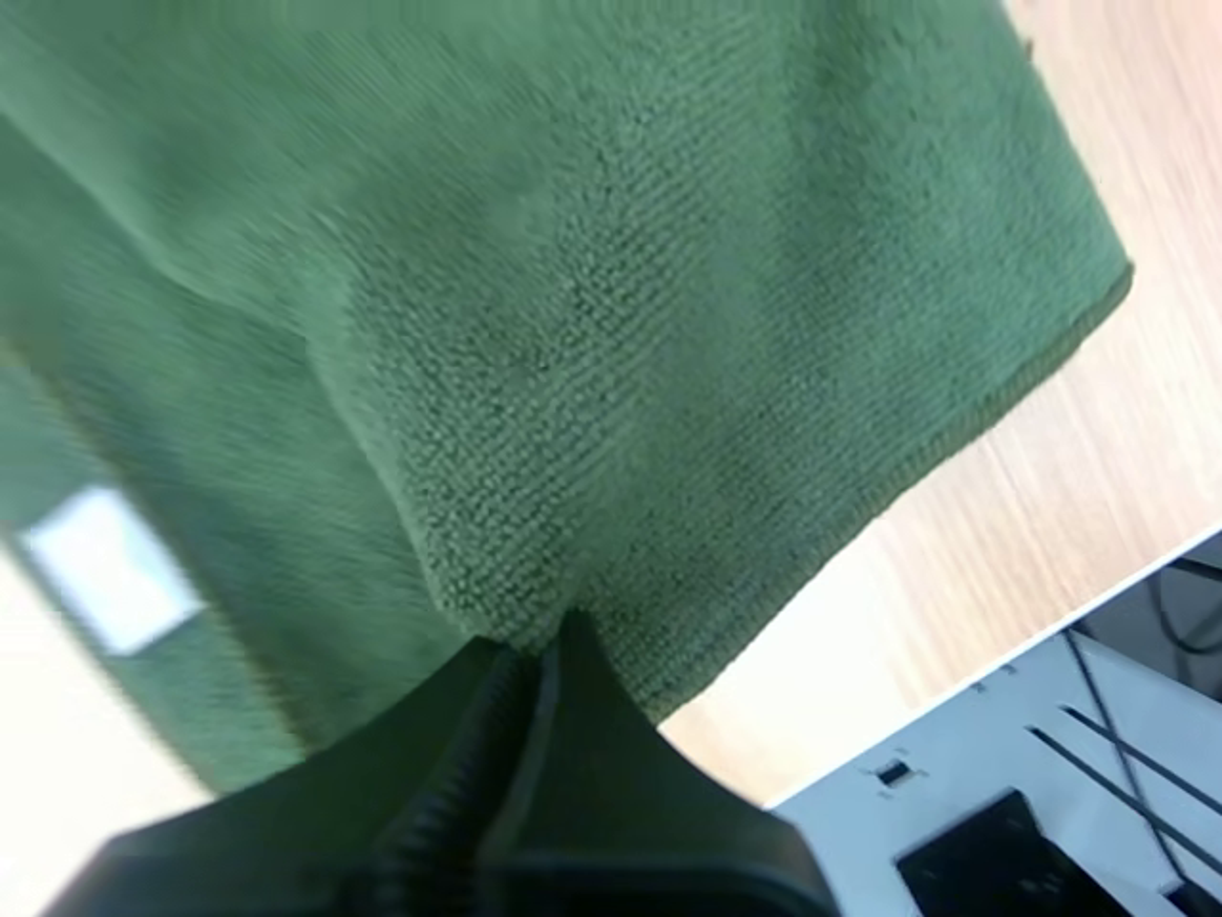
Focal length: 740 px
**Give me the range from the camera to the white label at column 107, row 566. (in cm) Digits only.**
17.2

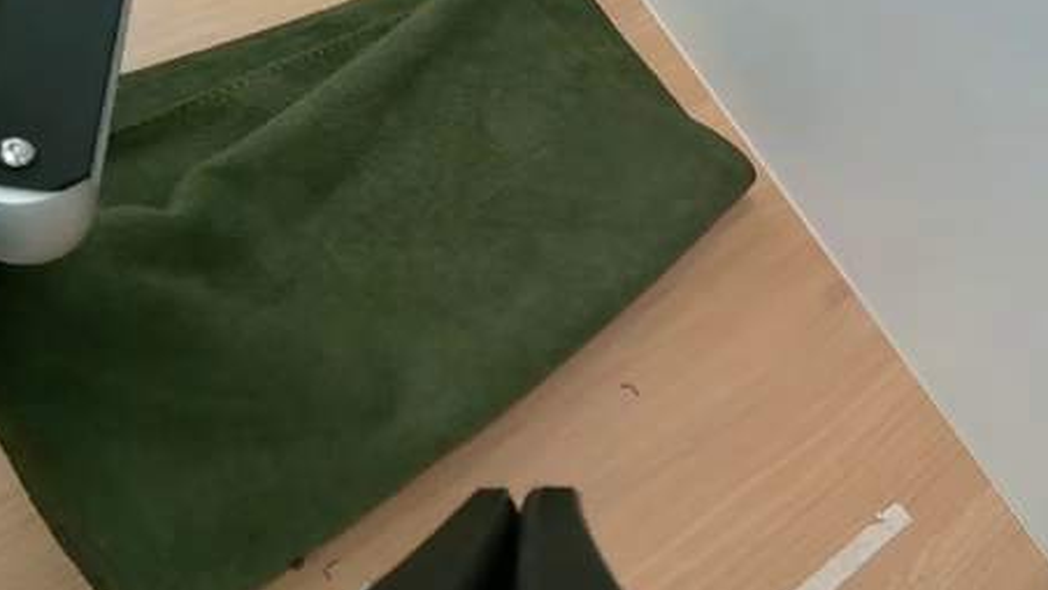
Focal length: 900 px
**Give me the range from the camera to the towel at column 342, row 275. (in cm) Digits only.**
39.6

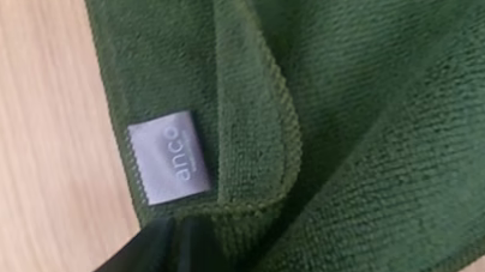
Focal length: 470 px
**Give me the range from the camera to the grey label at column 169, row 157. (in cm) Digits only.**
18.0

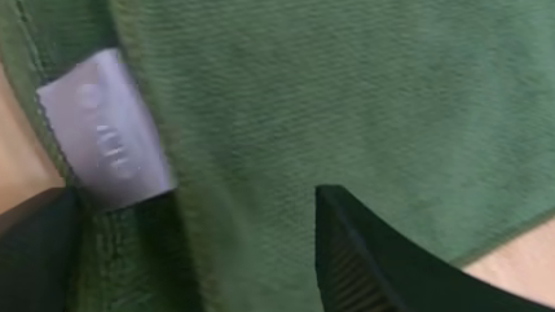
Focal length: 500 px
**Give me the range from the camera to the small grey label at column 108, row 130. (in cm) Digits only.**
12.2

